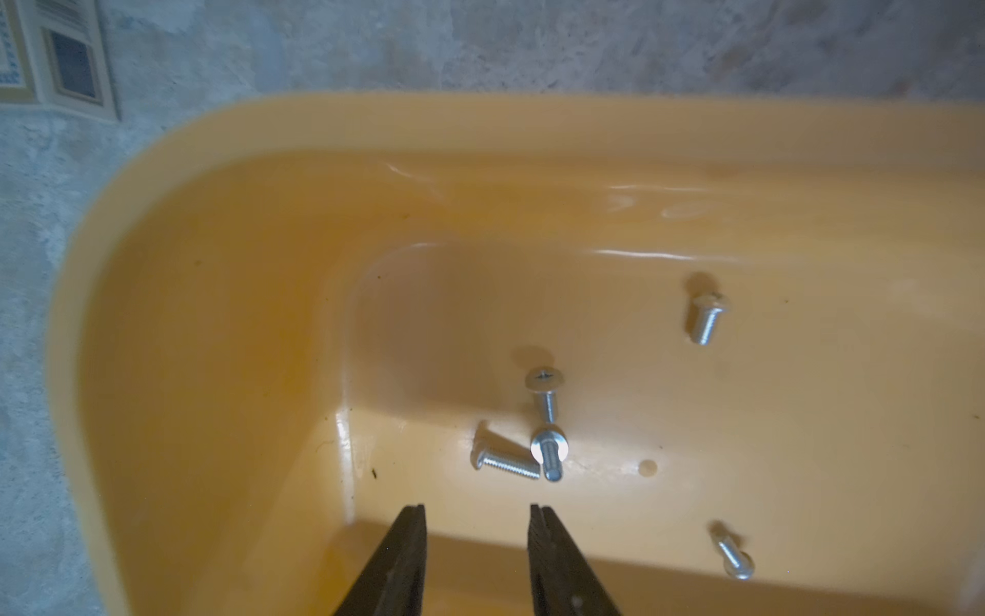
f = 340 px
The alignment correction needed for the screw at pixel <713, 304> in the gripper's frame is 6.4 centimetres right and 4.9 centimetres up.
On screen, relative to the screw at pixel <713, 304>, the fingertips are lower.
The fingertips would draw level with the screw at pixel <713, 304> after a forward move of 2.4 centimetres.
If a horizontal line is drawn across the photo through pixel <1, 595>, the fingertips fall above it.
